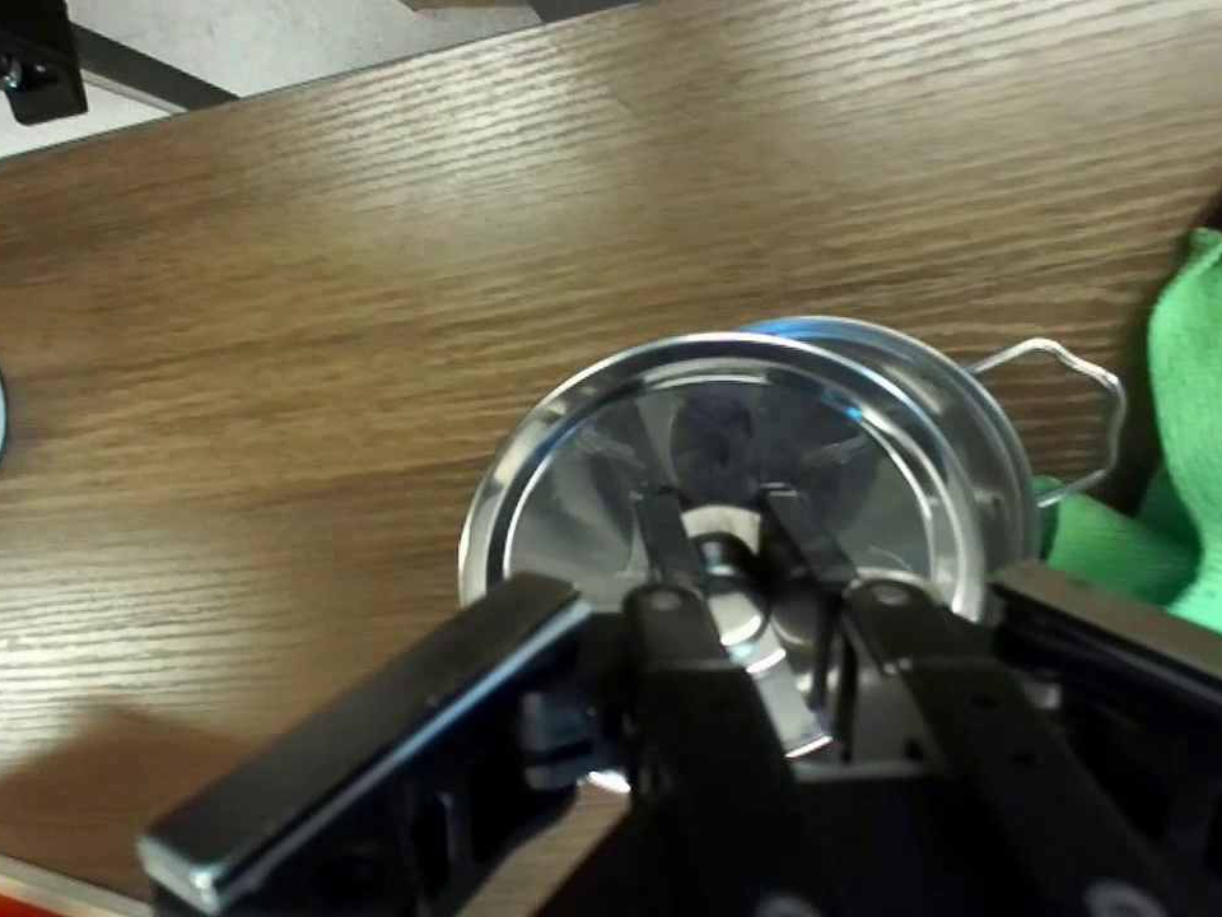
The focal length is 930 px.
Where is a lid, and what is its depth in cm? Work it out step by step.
Pixel: (714, 415)
Edges: (487, 471), (961, 469)
Apparent size = √((961 − 487)² + (471 − 469)²) = 474 px
True size ≈ 9.2 cm
Distance = focal length × true size ÷ apparent size = 930 × 9.2 ÷ 474 = 18.1 cm
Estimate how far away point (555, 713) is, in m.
0.113
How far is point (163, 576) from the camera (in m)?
0.297
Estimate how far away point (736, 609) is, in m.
0.128
